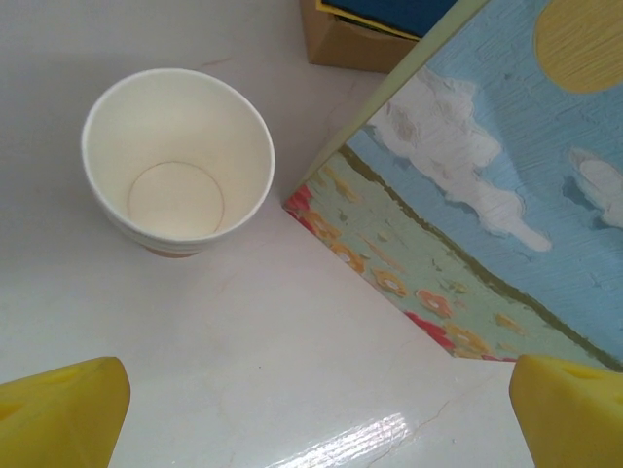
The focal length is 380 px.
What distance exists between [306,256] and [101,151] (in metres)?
0.177

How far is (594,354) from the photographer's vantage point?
192 mm

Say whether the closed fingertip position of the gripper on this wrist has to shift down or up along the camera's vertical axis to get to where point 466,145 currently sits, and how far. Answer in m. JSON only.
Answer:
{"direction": "up", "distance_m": 0.071}

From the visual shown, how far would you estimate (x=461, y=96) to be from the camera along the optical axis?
0.144 meters

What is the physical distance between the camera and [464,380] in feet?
1.143

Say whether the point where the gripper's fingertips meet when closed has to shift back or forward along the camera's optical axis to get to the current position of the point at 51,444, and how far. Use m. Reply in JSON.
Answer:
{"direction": "back", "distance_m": 0.024}

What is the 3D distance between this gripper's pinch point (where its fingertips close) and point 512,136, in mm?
111

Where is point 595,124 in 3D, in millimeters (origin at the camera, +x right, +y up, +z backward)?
(89, 34, -119)

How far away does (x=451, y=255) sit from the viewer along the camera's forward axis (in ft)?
0.705

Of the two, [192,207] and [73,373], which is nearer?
[73,373]

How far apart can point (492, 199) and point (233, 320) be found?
19.8cm

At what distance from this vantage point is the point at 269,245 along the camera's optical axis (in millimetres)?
309

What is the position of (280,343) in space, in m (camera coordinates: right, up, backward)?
(-0.024, -0.085, -0.295)

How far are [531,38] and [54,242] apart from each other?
0.933ft

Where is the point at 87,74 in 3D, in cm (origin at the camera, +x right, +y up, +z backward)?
(-17.1, 12.0, -28.7)

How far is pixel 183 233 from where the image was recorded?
255mm

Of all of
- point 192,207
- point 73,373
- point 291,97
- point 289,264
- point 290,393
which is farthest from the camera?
point 291,97

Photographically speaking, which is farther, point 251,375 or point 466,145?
point 251,375

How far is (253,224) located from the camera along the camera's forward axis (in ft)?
1.014

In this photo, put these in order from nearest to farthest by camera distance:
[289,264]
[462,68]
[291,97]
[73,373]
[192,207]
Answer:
[73,373] → [462,68] → [192,207] → [289,264] → [291,97]

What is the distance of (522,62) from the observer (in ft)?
0.399

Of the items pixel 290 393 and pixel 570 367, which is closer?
pixel 570 367

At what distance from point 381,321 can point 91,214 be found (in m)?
0.240

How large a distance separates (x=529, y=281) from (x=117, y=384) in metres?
0.182

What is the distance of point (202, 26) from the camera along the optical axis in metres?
0.334

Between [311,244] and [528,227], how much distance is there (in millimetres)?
186

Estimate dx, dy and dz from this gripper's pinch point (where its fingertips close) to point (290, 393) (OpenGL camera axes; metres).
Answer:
(-0.018, -0.086, -0.195)
